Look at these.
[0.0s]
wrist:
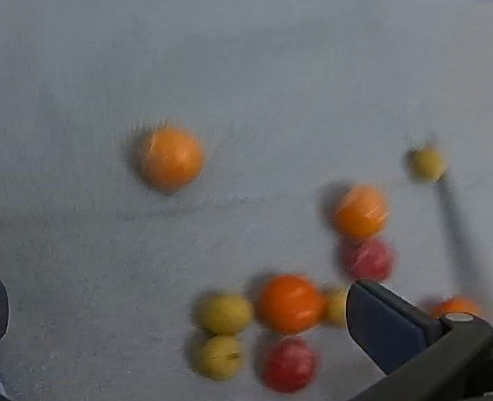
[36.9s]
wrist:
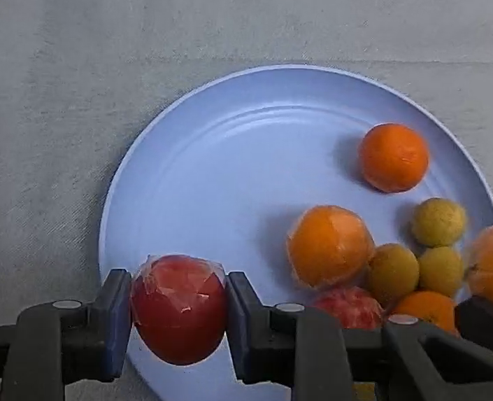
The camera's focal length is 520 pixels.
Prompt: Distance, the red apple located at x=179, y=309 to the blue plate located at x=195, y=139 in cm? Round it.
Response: ~15 cm.

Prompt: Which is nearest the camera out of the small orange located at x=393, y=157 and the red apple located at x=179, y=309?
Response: The red apple.

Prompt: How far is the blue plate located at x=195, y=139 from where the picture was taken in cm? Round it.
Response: ~26 cm.

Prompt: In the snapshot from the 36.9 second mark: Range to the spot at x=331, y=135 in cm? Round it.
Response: ~28 cm.

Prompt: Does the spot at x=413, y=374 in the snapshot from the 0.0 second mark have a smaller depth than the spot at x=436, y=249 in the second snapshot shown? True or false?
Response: True.

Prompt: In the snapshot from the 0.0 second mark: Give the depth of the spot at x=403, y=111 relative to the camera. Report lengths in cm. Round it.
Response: ~41 cm.

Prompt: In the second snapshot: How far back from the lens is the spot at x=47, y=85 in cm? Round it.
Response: ~28 cm.

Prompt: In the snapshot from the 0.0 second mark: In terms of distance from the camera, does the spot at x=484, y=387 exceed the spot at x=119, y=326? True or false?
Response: False.

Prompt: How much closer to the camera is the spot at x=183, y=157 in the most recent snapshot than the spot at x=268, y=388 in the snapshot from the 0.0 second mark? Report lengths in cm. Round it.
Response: 4 cm.

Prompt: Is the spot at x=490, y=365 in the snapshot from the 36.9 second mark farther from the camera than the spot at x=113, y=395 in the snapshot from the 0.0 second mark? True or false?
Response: False.

